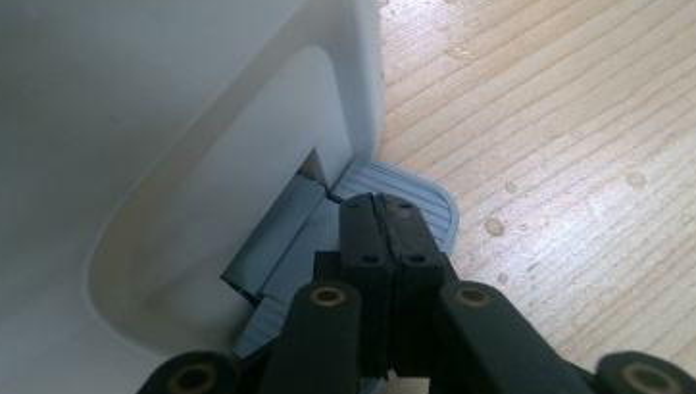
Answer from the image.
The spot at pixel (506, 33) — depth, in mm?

172 millimeters.

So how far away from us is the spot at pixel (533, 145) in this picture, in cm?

14.5 centimeters.

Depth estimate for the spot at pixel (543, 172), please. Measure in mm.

139 millimeters.

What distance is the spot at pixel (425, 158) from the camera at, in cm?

14.8 centimeters.

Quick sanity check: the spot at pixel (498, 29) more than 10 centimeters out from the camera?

Yes.

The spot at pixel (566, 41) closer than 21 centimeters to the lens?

Yes.

